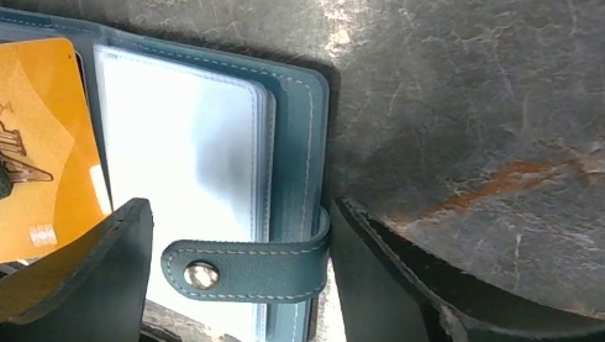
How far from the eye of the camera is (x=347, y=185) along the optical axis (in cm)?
15.0

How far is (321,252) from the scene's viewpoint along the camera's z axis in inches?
5.77

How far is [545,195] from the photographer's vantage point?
0.13 metres

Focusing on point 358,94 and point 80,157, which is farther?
point 80,157

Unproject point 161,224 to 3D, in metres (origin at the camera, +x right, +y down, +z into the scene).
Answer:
(-0.048, 0.018, 0.178)

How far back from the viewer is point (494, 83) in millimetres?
120

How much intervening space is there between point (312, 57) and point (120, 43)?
2.40 inches

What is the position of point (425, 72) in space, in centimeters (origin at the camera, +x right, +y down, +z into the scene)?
(2.8, -2.3, 12.6)

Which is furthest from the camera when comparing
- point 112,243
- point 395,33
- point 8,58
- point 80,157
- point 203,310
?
point 203,310

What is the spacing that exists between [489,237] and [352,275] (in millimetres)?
37

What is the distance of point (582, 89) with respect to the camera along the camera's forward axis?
0.372ft

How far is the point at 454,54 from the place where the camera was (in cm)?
12.1

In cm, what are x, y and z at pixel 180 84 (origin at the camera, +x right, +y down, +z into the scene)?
(-3.5, -2.4, 14.7)

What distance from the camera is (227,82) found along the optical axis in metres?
0.14

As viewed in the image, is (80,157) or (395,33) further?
(80,157)

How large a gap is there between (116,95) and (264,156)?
52mm

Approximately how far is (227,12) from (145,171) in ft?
0.20

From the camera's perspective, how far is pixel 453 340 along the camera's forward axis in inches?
2.64

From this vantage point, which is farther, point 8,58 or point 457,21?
point 8,58

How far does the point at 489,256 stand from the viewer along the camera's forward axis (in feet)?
0.46

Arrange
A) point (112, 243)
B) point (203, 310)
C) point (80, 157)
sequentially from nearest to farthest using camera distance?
point (112, 243), point (80, 157), point (203, 310)

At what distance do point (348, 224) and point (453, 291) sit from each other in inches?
1.83

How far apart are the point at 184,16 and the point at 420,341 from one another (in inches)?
4.34
